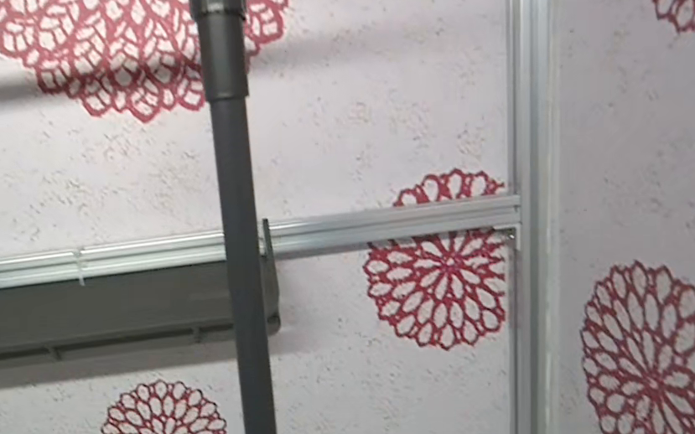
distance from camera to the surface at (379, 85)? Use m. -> About 0.686 m.
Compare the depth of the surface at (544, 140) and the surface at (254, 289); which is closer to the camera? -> The surface at (254, 289).
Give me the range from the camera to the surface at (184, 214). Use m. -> About 0.641 m.
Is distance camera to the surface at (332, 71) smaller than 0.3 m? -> No.
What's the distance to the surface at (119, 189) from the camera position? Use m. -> About 0.619 m.
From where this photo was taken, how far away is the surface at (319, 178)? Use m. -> About 0.685 m.
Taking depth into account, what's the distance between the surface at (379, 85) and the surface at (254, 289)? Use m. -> About 0.374 m.
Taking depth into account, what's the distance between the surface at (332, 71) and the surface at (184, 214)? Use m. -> About 0.228 m.
